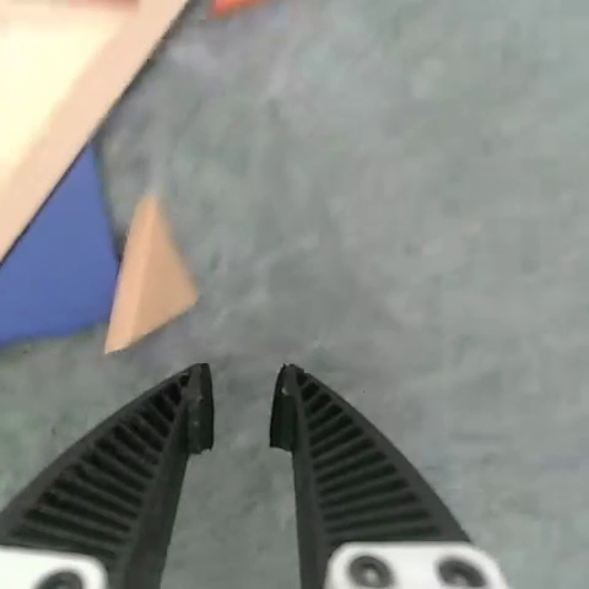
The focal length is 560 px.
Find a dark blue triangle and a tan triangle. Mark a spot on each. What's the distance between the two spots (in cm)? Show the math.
Dark blue triangle: pixel (50, 276), depth ≈ 15.4 cm
Tan triangle: pixel (149, 276), depth ≈ 16.1 cm
Gap in the image plane ≈ 2.6 cm
Depth gap = 16.1 − 15.4 = 0.7 cm
Total distance = √(gap in the image plane² + depth gap²) = √(2.6² + 0.7²) = 2.7 cm
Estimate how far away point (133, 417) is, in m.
0.110
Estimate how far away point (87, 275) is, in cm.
15.8
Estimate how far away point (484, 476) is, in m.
0.225
